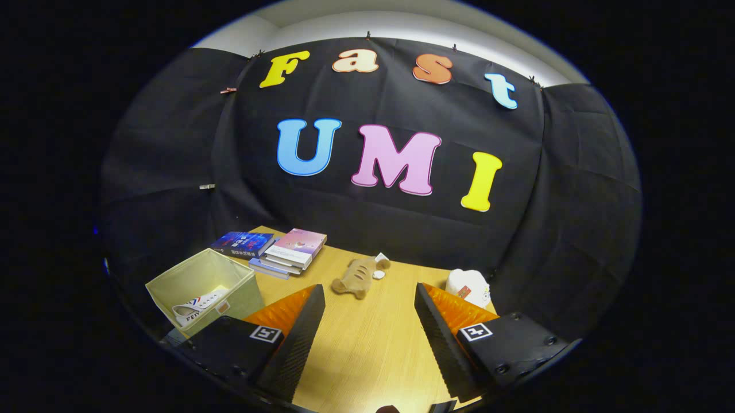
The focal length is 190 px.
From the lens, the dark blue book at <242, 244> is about 25in away.
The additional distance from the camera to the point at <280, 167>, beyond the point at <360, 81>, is 8in.
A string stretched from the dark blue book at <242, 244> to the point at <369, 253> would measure 24in.
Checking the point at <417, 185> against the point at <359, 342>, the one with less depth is the point at <359, 342>.
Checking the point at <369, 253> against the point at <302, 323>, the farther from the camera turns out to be the point at <369, 253>.
